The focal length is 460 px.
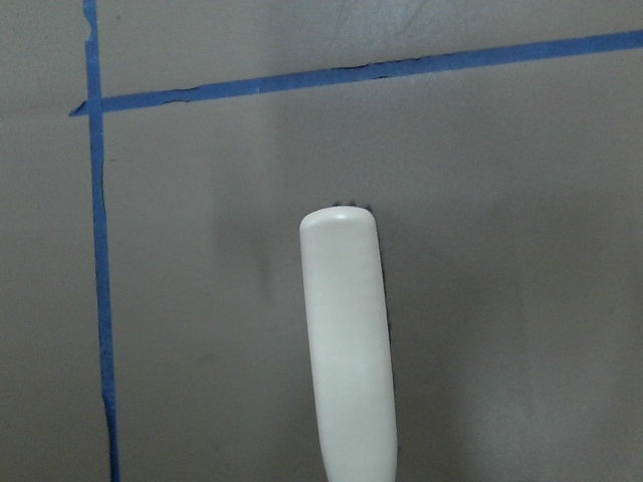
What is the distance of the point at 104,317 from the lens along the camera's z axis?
309 millimetres

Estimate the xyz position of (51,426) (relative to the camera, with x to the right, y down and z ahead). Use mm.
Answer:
(-184, 127, 315)

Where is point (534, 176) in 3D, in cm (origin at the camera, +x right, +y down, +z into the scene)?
(12.3, -3.7, 27.0)

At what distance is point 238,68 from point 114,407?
0.237 meters

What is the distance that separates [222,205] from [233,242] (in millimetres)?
25

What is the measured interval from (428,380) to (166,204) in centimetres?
19.9

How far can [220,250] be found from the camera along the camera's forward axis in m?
0.298

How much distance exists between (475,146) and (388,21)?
0.093 metres

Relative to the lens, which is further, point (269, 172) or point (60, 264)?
point (60, 264)

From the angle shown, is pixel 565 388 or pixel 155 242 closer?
pixel 565 388

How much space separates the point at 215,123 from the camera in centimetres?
29.9

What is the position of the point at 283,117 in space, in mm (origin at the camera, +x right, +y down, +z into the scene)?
(-24, -76, 292)

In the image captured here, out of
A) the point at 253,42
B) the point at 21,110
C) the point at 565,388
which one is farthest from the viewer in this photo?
the point at 21,110

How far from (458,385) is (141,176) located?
240 millimetres

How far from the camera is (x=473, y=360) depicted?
274mm

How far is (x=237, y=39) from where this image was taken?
0.297 metres

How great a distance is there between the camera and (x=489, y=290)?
0.896ft

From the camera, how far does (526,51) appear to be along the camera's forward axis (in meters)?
0.271

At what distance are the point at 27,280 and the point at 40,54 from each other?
0.512ft

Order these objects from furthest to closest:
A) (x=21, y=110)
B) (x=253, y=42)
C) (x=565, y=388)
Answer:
(x=21, y=110)
(x=253, y=42)
(x=565, y=388)

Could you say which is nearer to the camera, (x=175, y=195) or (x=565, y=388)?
(x=565, y=388)

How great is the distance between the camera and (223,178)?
0.977 feet

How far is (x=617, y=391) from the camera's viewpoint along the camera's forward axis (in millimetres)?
262
